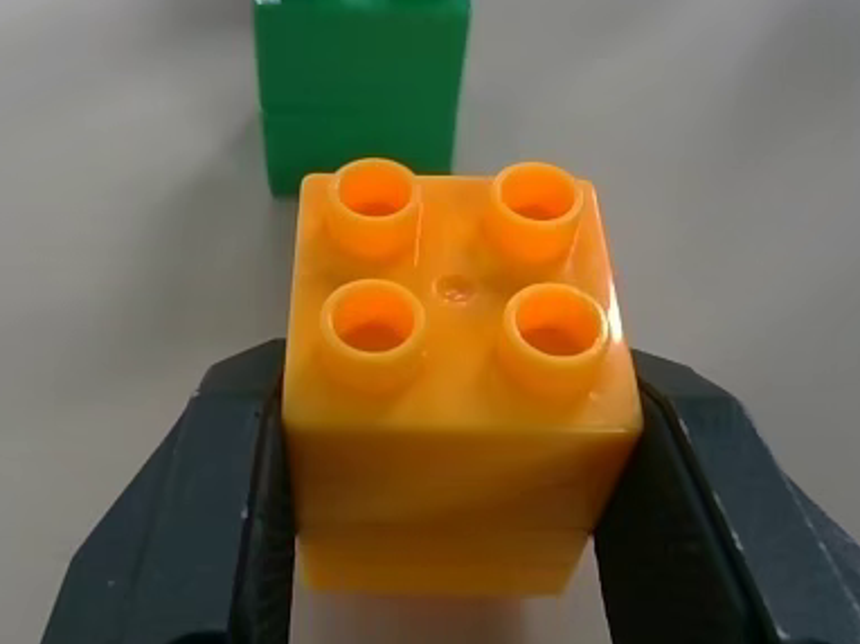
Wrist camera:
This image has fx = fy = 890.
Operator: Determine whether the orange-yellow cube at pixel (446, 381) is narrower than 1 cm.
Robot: no
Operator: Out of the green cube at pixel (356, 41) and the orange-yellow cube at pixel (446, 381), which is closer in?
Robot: orange-yellow cube
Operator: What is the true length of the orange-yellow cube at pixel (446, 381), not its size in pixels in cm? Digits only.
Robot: 4.6
